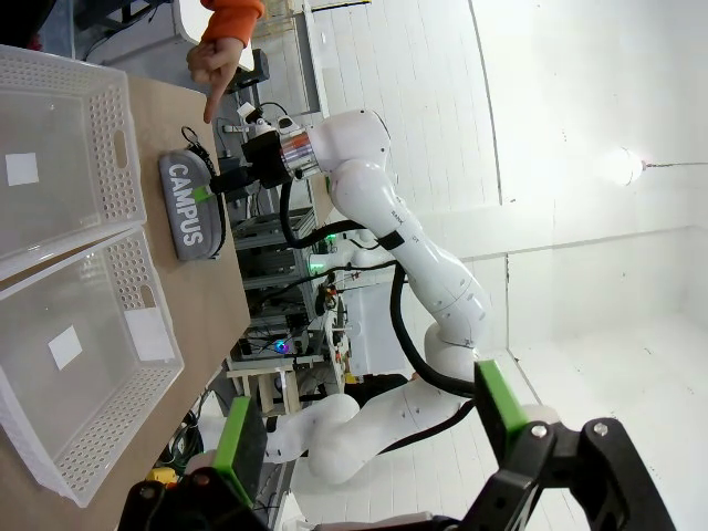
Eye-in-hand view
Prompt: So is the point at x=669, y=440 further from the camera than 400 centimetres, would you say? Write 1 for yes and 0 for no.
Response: 0

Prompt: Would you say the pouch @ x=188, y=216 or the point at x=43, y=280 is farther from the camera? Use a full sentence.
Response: In this photo, of the pouch @ x=188, y=216 and the point at x=43, y=280, the more distant one is the pouch @ x=188, y=216.

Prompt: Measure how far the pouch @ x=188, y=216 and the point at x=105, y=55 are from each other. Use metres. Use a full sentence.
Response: distance from the pouch @ x=188, y=216 to the point at x=105, y=55 is roughly 1.562 metres

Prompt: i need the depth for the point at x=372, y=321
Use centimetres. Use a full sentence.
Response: The camera sees the point at x=372, y=321 at a depth of 261.8 centimetres.

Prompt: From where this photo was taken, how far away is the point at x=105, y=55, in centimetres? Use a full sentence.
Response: The z-distance from the camera to the point at x=105, y=55 is 149.8 centimetres.

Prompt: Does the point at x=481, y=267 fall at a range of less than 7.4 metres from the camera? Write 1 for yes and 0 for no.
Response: 1

